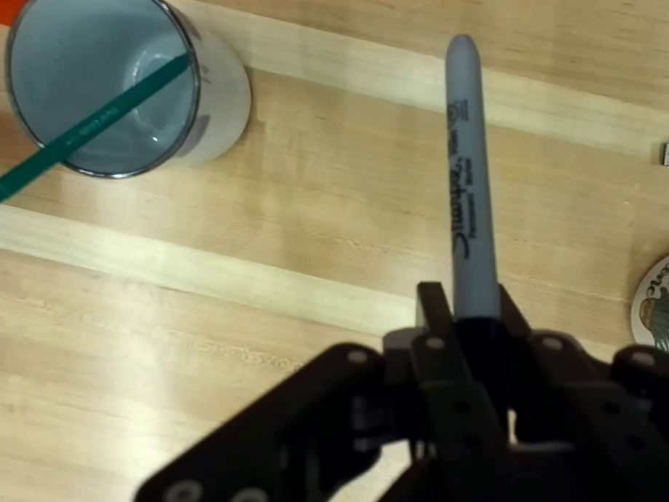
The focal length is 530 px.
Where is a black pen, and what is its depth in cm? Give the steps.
Position in the image: (470, 175)
Edge pixels: (449, 177), (488, 175)
Span in pixels = √((488 − 449)² + (177 − 175)²) = 39 px
Physical span ≈ 1.1 cm
Depth = focal length × physical span ÷ span in pixels = 530 × 1.1 ÷ 39 = 14.9 cm
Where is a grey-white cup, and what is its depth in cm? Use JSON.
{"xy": [213, 102], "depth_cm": 22.0}
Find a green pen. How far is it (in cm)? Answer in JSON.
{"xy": [68, 141], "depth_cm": 20.3}
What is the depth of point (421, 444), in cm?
10.8
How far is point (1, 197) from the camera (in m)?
0.18
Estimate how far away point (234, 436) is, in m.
0.09
